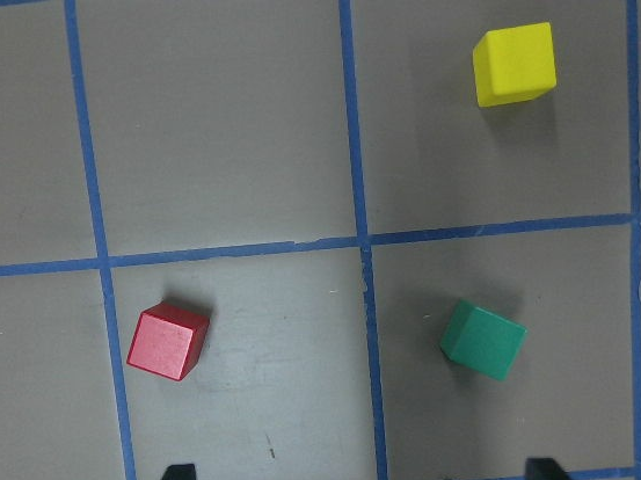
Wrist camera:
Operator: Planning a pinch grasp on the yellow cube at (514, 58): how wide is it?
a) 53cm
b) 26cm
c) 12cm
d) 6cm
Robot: d
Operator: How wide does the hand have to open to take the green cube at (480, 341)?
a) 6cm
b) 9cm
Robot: a
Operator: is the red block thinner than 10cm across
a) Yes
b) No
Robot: a
